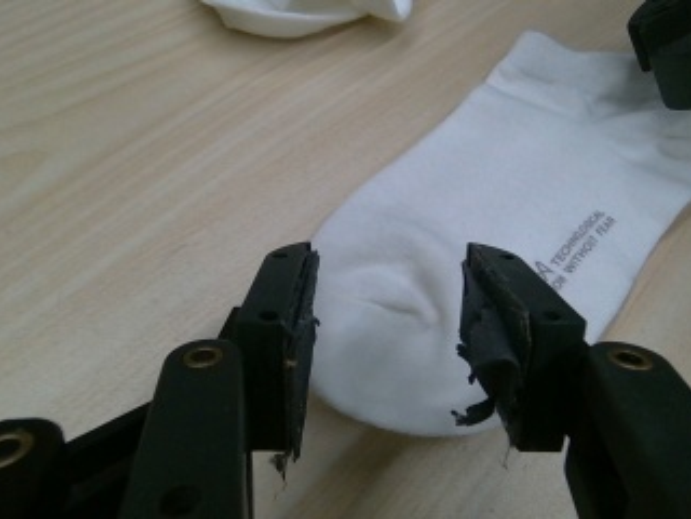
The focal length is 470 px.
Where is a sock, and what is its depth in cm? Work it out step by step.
Pixel: (553, 176)
Endpoints: (427, 137), (603, 327)
Apparent size = √((603 − 427)² + (327 − 137)²) = 259 px
Physical size ≈ 8.2 cm
Distance = focal length × physical size ÷ apparent size = 470 × 8.2 ÷ 259 = 14.9 cm
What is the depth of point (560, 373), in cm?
7.2
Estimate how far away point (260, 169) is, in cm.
15.5
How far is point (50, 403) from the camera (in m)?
0.11
